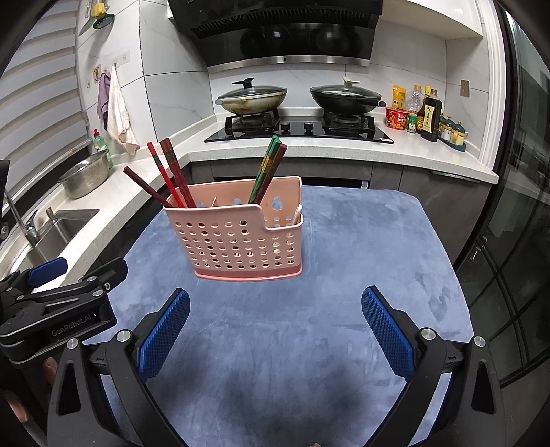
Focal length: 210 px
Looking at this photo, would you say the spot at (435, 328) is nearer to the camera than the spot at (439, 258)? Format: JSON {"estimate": true}
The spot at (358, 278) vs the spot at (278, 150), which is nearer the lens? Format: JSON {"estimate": "spot at (278, 150)"}
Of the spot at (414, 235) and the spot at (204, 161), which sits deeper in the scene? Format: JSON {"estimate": "spot at (204, 161)"}
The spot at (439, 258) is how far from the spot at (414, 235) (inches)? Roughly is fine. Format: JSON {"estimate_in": 3}
